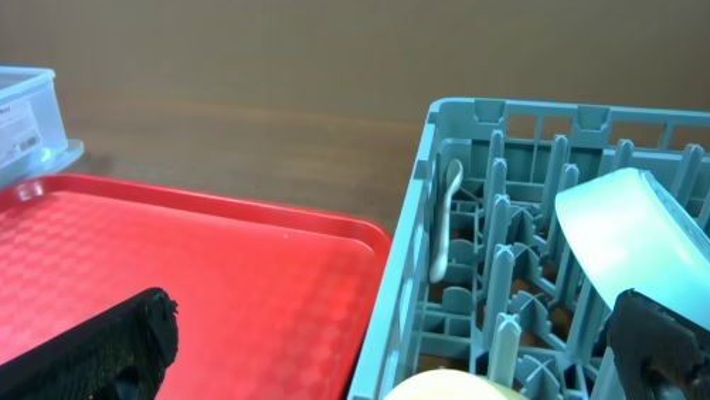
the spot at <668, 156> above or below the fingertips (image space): above
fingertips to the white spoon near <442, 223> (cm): 28.4
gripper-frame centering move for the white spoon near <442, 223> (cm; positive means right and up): (3.9, -14.4)
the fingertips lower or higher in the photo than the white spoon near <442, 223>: lower
